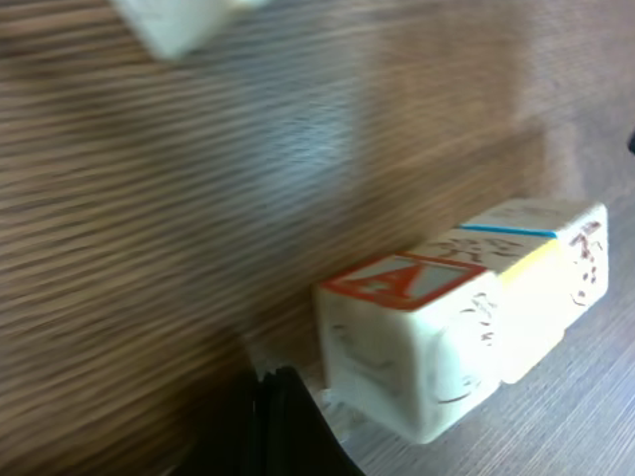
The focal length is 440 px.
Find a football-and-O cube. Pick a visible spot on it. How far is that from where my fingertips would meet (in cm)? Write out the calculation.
Where the fingertips would meet: at (263, 389), depth ≈ 9.5 cm
Football-and-O cube: at (407, 307), depth ≈ 8.8 cm
Ahead = object depth - fingertip depth = 8.8 - 9.5 = -0.7 cm
Right of the fingertips ≈ 2.9 cm
Down from the fingertips ≈ -1.9 cm
Distance = √(ahead² + right² + down²) = √((-0.7)² + 2.9² + (-1.9)²) = 3.5 cm
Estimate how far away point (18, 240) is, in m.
0.07
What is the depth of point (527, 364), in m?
0.11
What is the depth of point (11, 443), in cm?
7.4
